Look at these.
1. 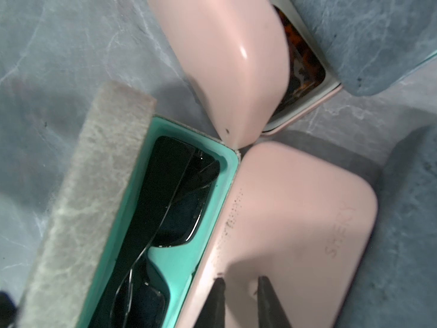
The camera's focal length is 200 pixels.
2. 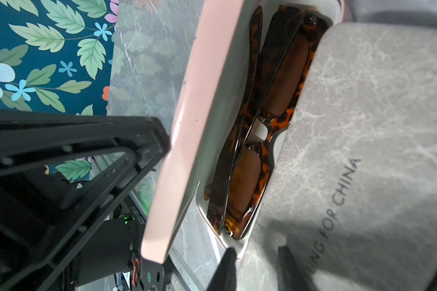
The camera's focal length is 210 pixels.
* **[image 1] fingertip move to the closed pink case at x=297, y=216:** 29 mm to the right, 31 mm up and 12 mm forward
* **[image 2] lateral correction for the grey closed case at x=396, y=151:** Right
